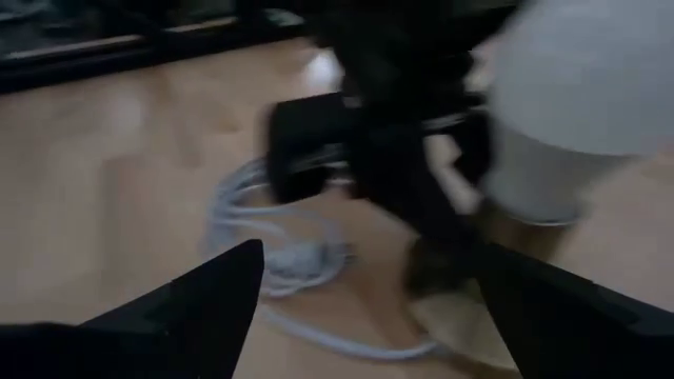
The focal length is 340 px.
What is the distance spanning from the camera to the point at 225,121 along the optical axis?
35.1 cm

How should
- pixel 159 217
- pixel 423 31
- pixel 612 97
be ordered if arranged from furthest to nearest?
pixel 159 217
pixel 423 31
pixel 612 97

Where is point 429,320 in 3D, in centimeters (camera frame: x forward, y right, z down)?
(17.7, 4.6, 6.6)

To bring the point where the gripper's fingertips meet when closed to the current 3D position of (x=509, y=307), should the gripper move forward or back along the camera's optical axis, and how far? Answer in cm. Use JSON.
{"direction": "back", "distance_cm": 1.9}

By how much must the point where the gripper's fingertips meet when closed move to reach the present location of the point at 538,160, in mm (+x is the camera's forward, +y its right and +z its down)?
(2, 54, -29)

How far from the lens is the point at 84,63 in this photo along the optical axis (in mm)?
440

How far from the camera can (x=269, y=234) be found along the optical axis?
23.3 cm

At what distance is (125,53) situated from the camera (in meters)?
0.459

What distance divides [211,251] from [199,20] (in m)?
0.431

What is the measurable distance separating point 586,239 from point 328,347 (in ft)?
0.589

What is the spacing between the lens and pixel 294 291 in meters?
0.199

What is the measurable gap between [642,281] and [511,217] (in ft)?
0.435

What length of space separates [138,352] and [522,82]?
4.61 inches

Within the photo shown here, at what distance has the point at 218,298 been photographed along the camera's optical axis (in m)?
0.076

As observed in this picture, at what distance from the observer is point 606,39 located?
0.091m

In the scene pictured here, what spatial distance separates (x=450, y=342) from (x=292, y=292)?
0.089 meters

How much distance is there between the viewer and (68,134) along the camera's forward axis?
1.119 ft

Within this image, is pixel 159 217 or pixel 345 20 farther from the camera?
pixel 159 217

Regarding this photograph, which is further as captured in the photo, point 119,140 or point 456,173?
point 119,140

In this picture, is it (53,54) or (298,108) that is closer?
(298,108)

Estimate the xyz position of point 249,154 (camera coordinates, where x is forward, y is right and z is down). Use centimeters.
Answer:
(30.5, -8.1, -3.4)

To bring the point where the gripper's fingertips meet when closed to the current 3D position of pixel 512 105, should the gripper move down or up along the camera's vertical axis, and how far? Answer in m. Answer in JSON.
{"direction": "up", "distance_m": 0.046}

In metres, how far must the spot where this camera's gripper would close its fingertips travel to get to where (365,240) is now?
0.119

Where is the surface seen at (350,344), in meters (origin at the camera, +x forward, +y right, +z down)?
(0.174, 0.005, 0.078)

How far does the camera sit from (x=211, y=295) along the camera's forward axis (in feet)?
0.238

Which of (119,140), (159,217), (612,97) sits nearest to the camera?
(612,97)

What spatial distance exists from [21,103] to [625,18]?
0.546m
